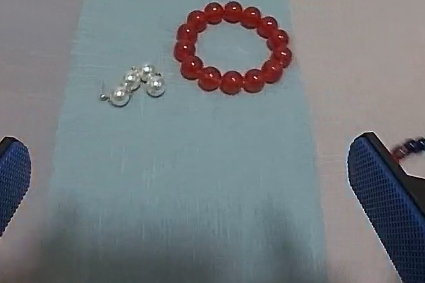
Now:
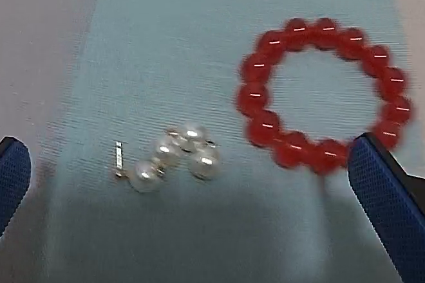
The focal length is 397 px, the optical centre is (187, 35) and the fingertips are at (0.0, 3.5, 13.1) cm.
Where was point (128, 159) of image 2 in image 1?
[108, 86]
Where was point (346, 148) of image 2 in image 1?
[245, 78]
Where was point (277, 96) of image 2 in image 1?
[200, 48]
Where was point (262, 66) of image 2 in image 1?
[191, 31]
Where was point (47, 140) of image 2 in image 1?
[57, 81]
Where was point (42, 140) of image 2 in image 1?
[53, 82]
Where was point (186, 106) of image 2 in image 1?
[143, 55]
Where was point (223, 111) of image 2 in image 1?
[166, 57]
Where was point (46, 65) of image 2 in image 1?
[53, 37]
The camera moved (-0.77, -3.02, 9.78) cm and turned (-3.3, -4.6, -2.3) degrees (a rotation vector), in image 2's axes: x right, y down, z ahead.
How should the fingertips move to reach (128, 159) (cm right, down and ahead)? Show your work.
Match in image 1: (108, 86)
Lens distortion: small
Corrected for the turn = (108, 86) rotated by (3.3, 4.6, 2.3) degrees = (140, 60)
Shift in y = 60 - 159 = -99 px
Pixels from centre = 60 - 35 = 25 px
Depth = (focal length * move down - pixels from centre * move ahead) / shift = (397 * (-3.02) - 25 * 9.78) / (-99) = (-1198.94 - 244.5) / (-99) = -1443.44 / (-99) = 14.6 cm
Right of the camera ~ -2.2 cm
Down from the camera ~ 4.7 cm
From the fingertips = (right, down, depth) - fingertips = (-2.2, 4.7, 14.6) - (0.0, 3.5, 13.1) = (-2.2, 1.2, 1.5) cm
Would the fingertips close on that exact spot? maybe
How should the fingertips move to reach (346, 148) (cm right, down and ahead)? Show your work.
Match in image 1: (245, 78)
Lens distortion: too large to triangulate
Estimated depth ~ 13.9 cm
Right of the camera ~ 6.1 cm
Down from the camera ~ 4.4 cm
From the fingertips = (right, down, depth) - fingertips = (6.1, 4.4, 13.9) - (0.0, 3.5, 13.1) = (6.1, 0.9, 0.8) cm
Would the fingertips close on that exact spot? no
